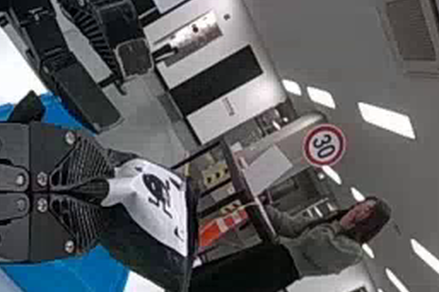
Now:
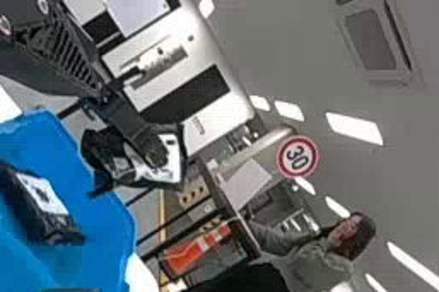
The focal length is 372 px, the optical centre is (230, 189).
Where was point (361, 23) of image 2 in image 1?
[402, 9]
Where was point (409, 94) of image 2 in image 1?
out of view
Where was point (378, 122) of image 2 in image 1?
[411, 115]
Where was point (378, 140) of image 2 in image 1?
[410, 134]
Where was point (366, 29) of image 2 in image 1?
[407, 17]
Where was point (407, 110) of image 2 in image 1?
out of view
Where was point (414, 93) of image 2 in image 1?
out of view
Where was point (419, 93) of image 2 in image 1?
out of view
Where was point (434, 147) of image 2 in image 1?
out of view
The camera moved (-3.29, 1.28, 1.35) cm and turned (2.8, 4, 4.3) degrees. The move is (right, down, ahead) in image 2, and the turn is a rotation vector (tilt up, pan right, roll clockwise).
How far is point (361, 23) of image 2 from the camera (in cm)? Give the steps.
Match in image 1: (402, 9)
Lens distortion: small
With the camera's turn undone = (402, 9) rotated by (-2.8, -4, -4.3) degrees = (356, 25)
Parallax in x = 356 - 361 = -5 px, too small to triangulate
Depth by eye: about 310.8 cm
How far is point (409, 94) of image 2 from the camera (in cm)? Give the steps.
Match in image 1: out of view, so can't triangulate
Depth by eye: about 311.9 cm
